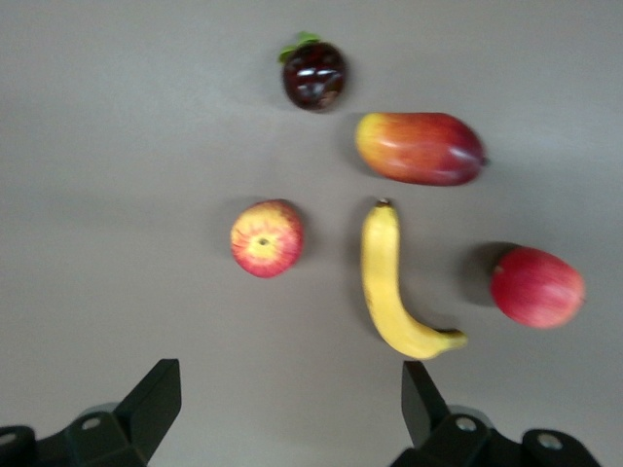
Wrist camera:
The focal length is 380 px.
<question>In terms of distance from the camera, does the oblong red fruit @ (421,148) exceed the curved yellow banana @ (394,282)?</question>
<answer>no</answer>
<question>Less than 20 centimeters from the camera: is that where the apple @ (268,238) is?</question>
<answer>no</answer>
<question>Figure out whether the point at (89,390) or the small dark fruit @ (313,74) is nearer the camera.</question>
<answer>small dark fruit @ (313,74)</answer>
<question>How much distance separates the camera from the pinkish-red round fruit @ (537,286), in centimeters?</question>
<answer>34.7</answer>
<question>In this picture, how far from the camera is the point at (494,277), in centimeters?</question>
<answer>38.5</answer>
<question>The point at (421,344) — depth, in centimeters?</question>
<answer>41.1</answer>
